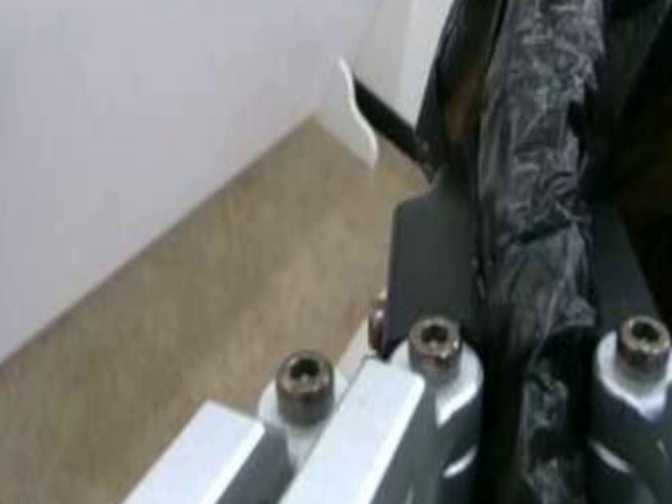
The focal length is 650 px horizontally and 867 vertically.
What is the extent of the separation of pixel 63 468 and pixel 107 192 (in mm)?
210

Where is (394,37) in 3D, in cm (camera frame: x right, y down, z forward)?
(11.9, -31.9, 126.1)

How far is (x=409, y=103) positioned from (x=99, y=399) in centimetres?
75.4

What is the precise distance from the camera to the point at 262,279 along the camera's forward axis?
948 mm

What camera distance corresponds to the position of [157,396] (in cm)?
77.5

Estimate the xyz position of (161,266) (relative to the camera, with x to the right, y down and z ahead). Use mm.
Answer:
(-220, 12, 886)

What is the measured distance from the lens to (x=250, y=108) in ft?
3.115

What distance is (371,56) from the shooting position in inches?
50.89

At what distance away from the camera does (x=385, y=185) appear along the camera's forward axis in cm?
122.5

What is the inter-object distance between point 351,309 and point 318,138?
12.88 inches

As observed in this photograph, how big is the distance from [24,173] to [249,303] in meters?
0.375

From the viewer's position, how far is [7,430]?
2.266 feet

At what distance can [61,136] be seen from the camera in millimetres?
600

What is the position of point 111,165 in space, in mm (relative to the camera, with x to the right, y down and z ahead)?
(-225, -68, 700)

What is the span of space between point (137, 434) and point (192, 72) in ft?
0.980

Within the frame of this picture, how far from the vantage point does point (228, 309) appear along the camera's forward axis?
2.920ft

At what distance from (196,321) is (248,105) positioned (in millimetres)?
239

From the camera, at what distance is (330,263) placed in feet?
3.373
